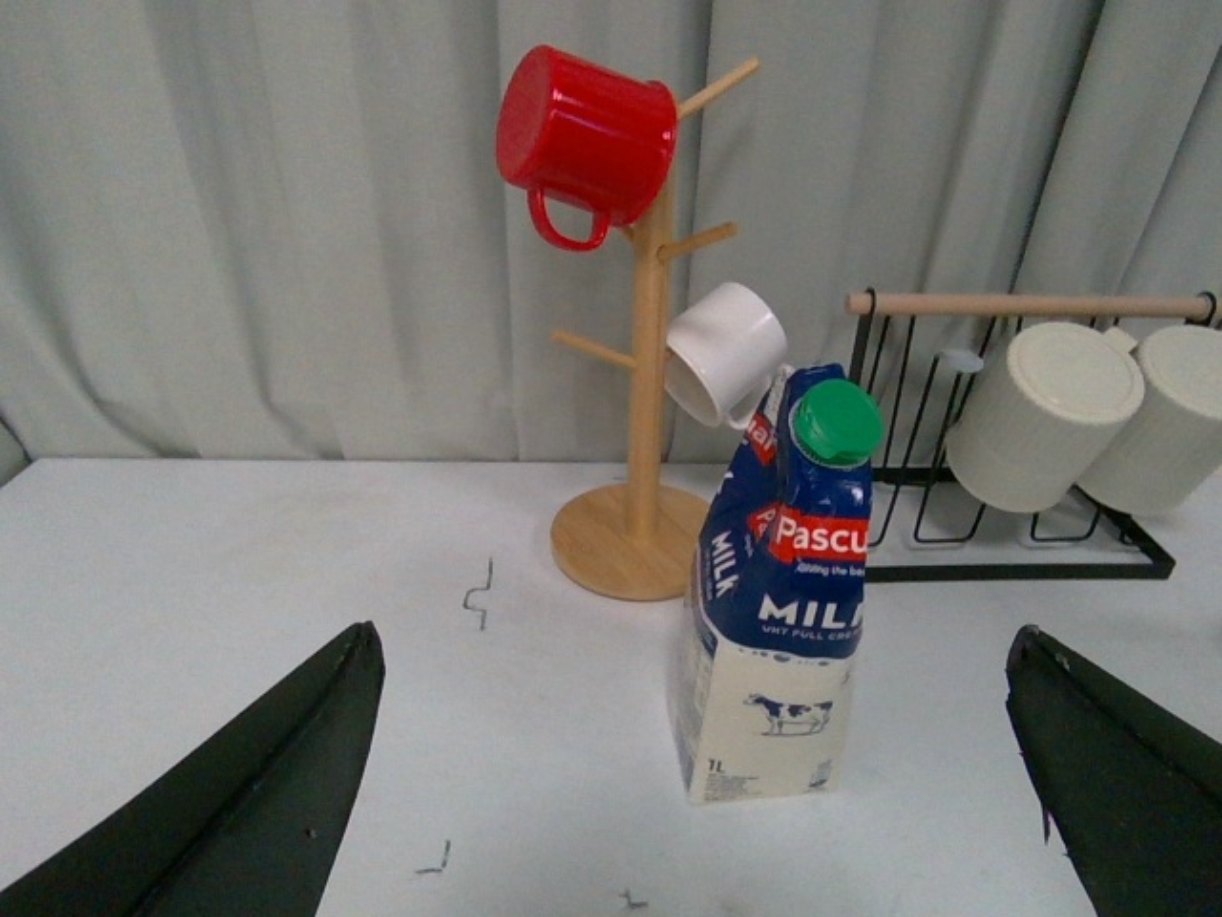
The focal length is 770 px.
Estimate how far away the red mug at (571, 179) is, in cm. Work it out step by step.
Real size ≈ 8.4 cm
Opposite edges: (551, 242), (607, 69)
Apparent size = sqrt((607 - 551)^2 + (242 - 69)^2) = 182 px
Depth = focal length * real size / apparent size = 770 * 8.4 / 182 = 35.5 cm
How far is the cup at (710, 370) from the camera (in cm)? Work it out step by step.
Real size ≈ 8.5 cm
Opposite edges: (686, 412), (755, 295)
Apparent size = sqrt((755 - 686)^2 + (412 - 295)^2) = 136 px
Depth = focal length * real size / apparent size = 770 * 8.5 / 136 = 48.1 cm
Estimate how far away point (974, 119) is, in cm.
46.5
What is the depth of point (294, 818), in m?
0.078
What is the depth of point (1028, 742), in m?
0.095
